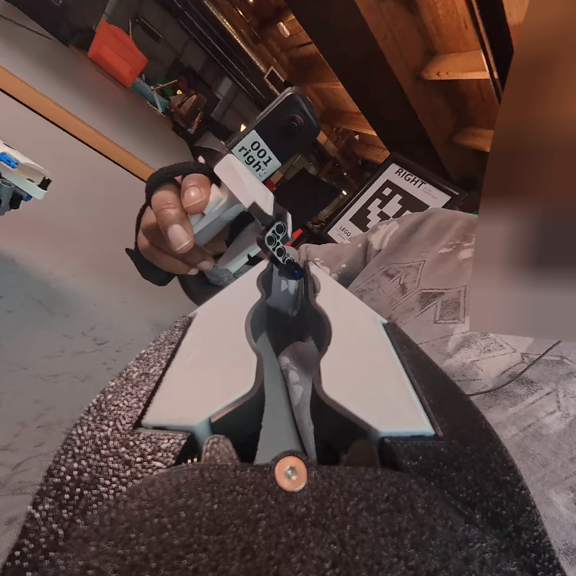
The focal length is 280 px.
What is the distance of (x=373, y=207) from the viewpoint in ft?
2.586

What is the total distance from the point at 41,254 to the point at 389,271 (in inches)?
13.83

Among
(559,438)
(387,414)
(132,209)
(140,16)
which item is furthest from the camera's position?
(140,16)

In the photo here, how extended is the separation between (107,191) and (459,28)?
14.758ft

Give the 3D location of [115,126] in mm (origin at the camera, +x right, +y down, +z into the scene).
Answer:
(-386, -360, 637)

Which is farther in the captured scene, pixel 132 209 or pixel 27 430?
pixel 132 209

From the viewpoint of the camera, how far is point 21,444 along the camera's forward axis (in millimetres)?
134

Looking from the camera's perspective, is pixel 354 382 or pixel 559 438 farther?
pixel 559 438

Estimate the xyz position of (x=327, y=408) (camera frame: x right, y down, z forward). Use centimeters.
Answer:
(1.0, 3.0, 6.9)

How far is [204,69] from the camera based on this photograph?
16.534 feet

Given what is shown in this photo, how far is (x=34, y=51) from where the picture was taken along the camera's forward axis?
27.41 inches

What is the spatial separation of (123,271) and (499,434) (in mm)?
363

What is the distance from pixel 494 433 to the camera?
63 millimetres

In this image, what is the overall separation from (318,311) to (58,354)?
0.595ft

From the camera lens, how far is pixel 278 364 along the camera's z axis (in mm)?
363

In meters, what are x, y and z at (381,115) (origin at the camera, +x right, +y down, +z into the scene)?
(1.406, -2.550, 4.220)

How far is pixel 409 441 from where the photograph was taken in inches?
2.38

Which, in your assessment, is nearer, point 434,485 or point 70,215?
point 434,485

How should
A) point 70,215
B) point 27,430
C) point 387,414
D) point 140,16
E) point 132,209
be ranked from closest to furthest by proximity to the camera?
point 387,414
point 27,430
point 70,215
point 132,209
point 140,16

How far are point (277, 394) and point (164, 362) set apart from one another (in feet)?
0.832

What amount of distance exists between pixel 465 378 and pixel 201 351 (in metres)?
0.237

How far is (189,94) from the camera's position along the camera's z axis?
3.556 metres

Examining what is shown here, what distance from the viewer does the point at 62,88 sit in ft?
1.934
